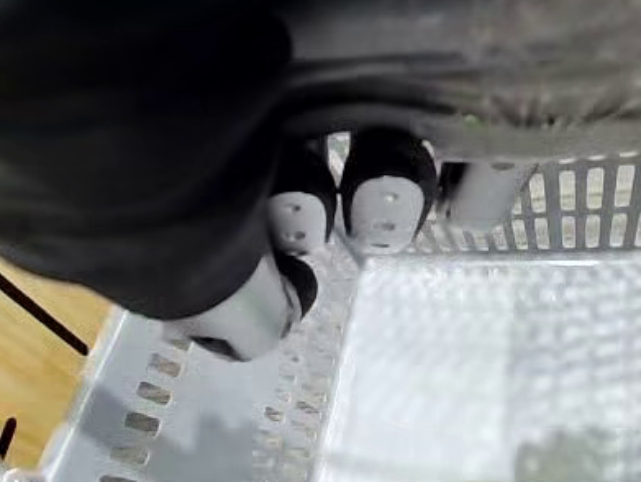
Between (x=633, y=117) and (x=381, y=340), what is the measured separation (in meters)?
0.301

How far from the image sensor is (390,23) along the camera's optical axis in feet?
0.212

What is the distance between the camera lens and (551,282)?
33.9cm

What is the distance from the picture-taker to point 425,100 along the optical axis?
0.074m

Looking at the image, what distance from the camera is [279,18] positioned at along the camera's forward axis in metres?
0.064

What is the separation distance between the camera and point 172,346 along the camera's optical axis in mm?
211

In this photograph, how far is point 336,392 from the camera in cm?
35.3

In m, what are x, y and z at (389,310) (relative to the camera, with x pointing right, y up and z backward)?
(0.051, -0.052, -0.368)

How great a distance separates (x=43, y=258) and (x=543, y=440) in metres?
0.306

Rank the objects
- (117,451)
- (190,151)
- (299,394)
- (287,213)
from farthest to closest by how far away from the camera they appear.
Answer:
(299,394)
(117,451)
(287,213)
(190,151)

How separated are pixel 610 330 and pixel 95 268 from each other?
1.068 feet

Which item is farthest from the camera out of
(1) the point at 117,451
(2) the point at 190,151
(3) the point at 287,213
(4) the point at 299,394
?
(4) the point at 299,394

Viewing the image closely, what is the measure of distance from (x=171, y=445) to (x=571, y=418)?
0.757 ft

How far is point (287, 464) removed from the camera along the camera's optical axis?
0.298m

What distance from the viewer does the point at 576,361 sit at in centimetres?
31.2

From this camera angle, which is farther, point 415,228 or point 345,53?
point 415,228

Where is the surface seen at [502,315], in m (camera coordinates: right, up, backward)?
(0.122, -0.051, -0.340)

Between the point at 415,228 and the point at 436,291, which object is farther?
the point at 436,291

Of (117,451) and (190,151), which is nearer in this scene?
(190,151)

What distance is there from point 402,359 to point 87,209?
30.9cm

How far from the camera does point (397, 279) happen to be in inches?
14.85

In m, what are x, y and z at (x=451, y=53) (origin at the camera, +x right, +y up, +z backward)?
(0.017, 0.024, -0.066)
